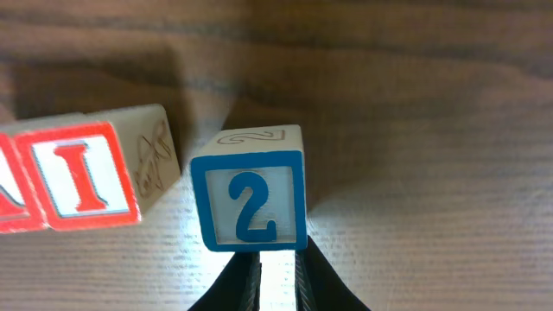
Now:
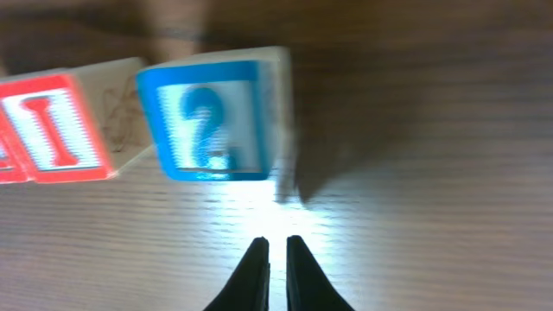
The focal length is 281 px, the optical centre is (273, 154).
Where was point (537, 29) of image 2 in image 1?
[508, 89]
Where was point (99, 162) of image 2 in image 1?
[129, 208]
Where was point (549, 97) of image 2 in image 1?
[522, 142]
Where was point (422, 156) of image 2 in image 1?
[422, 194]
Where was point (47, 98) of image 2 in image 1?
[82, 145]
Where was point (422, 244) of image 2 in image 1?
[425, 276]
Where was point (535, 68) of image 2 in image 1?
[509, 119]
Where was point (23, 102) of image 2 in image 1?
[55, 148]
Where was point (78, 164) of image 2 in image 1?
[105, 210]
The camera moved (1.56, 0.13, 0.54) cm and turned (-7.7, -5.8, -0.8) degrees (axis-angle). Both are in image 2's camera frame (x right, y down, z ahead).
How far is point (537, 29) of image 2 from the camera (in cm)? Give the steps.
In image 1: (508, 89)
Lens distortion: small
Corrected for the turn = (508, 89) rotated by (7.7, 5.8, 0.8) degrees = (575, 43)
Disparity in x = 575 - 537 = 38 px
Pixels from centre = 575 - 273 = 302 px
Depth = (focal length * move right - pixels from centre * move ahead) / disparity = (281 * 1.56 - 302 * 0.54) / 38 = (438.36 - 163.08) / 38 = 275.28 / 38 = 7.2 cm
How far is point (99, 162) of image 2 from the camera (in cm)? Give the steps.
In image 1: (129, 208)
Lens distortion: small
Corrected for the turn = (129, 208) rotated by (7.7, 5.8, 0.8) degrees = (165, 166)
Disparity in x = 165 - 99 = 66 px
Pixels from centre = 165 - 273 = -108 px
Depth = (focal length * move right - pixels from centre * move ahead) / disparity = (281 * 1.56 - (-108) * 0.54) / 66 = (438.36 - (-58.32)) / 66 = 496.68 / 66 = 7.5 cm
